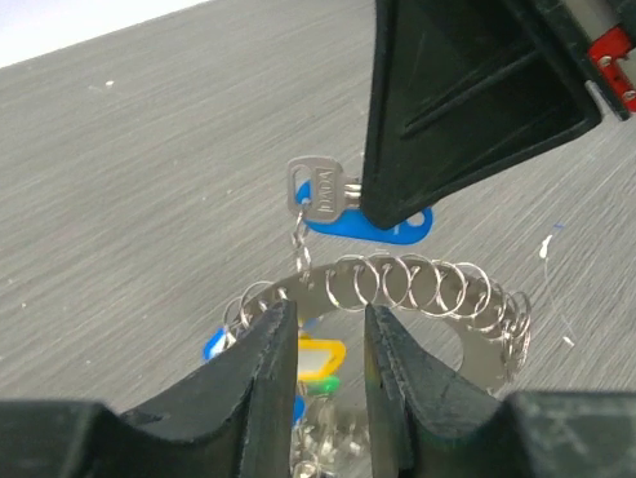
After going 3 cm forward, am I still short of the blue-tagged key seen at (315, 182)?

yes

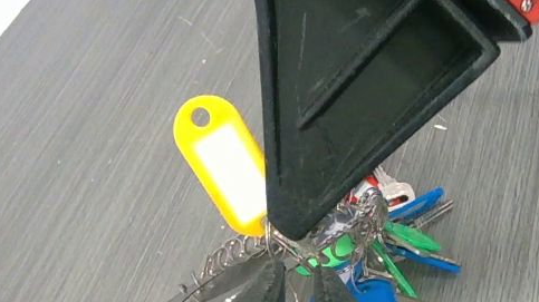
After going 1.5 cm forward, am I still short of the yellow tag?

yes

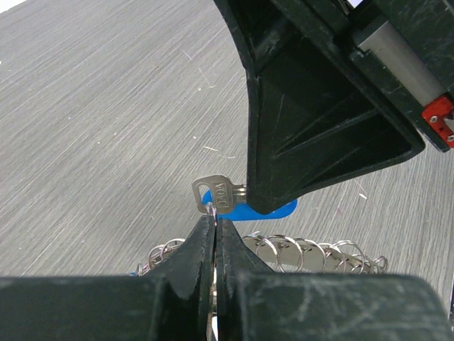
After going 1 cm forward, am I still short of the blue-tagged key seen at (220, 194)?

yes

